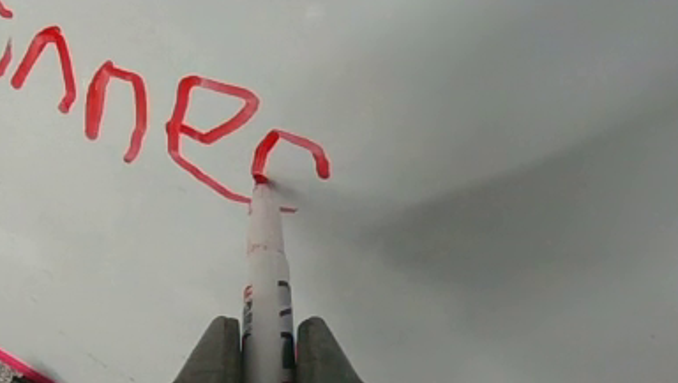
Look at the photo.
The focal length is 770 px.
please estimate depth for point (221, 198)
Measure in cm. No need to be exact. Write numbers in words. twenty centimetres
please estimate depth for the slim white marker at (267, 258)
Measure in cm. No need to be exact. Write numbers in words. sixteen centimetres
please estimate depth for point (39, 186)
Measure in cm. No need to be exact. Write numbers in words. twenty-three centimetres
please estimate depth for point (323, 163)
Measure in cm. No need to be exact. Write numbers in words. nineteen centimetres
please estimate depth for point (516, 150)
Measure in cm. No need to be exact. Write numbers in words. seventeen centimetres
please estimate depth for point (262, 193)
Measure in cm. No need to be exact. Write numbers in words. nineteen centimetres
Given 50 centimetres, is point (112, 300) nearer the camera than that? yes
